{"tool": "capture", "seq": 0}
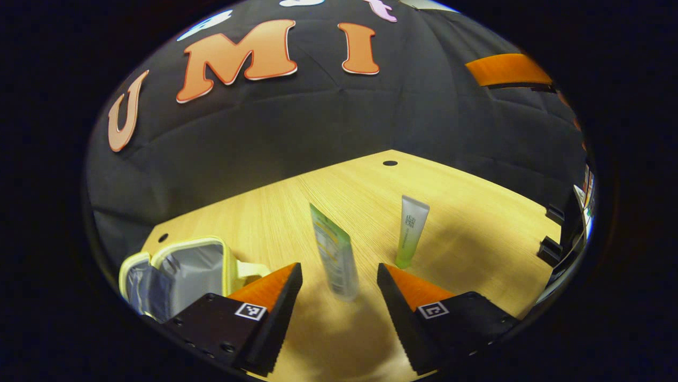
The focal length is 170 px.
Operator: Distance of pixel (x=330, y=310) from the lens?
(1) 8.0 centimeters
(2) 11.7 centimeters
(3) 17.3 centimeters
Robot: 3
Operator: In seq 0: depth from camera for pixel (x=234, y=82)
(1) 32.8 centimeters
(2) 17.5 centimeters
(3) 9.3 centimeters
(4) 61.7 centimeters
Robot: 1
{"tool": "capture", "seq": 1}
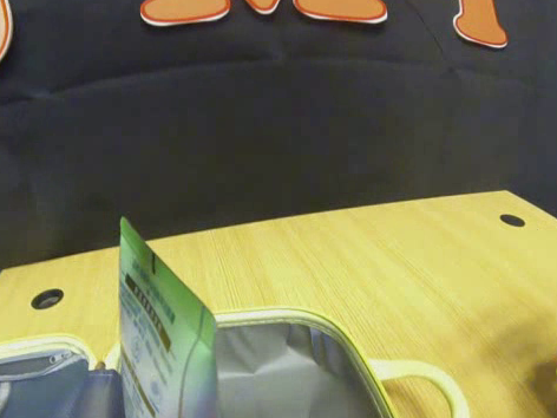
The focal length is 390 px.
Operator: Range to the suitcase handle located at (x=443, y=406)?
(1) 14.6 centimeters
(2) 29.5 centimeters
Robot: 2
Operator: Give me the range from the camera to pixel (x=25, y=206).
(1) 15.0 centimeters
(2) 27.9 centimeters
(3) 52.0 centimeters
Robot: 3
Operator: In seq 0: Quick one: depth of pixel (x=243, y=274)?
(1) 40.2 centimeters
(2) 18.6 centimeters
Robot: 2
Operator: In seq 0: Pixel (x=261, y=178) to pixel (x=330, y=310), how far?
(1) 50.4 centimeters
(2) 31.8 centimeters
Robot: 1
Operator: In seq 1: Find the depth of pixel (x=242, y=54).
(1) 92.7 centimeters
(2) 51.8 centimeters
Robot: 2
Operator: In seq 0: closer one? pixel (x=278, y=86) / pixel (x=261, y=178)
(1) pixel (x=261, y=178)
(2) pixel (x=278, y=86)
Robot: 2
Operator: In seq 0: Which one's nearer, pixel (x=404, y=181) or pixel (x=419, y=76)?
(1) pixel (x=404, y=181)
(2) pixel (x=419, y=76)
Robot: 1
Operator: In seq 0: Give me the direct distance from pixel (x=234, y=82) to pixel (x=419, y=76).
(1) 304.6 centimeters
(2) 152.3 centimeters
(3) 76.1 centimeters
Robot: 3
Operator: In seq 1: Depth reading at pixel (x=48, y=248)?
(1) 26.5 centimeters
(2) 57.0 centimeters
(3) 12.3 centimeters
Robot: 2
